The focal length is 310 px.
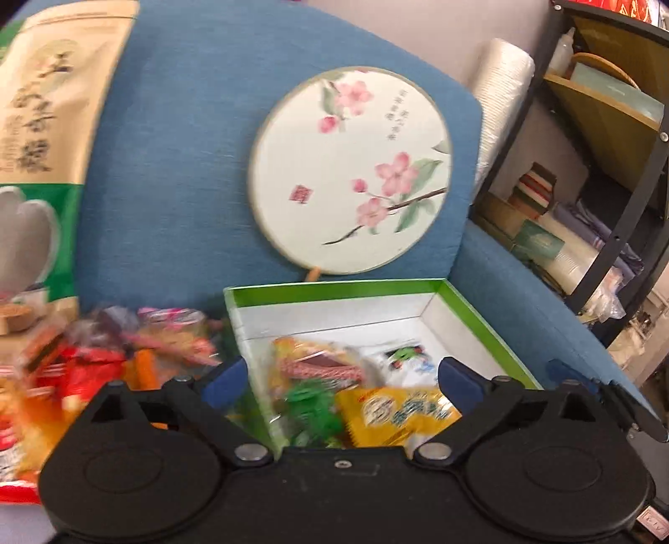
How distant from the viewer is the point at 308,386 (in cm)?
23.8

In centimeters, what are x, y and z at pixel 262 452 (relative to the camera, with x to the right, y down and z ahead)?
(-1.8, 3.6, 6.0)

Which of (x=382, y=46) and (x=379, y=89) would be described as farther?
(x=382, y=46)

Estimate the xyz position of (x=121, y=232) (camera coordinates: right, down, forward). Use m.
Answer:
(-0.186, -0.046, 0.210)

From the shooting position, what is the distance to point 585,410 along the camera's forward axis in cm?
6.6

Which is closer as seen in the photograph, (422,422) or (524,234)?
(422,422)

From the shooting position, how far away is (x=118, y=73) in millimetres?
155

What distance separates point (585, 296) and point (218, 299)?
0.480m

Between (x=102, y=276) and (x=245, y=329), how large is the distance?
145 mm

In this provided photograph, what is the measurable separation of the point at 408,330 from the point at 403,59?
0.337 metres

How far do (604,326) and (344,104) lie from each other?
3.101 ft

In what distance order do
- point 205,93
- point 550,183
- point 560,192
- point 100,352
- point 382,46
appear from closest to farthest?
point 100,352 → point 205,93 → point 382,46 → point 550,183 → point 560,192

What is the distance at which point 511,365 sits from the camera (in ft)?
1.022

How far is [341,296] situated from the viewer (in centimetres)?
31.6

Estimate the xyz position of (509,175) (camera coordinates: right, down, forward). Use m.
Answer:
(0.326, -0.218, 0.520)

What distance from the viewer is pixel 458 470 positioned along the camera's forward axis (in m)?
0.055

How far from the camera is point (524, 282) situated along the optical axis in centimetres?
35.9

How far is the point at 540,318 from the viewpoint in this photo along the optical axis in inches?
12.39

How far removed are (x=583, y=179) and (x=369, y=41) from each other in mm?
841

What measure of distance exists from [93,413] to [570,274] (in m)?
0.738

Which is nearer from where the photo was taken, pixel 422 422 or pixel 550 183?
pixel 422 422

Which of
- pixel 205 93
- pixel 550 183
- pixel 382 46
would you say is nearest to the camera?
pixel 205 93

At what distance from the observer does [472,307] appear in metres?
0.396
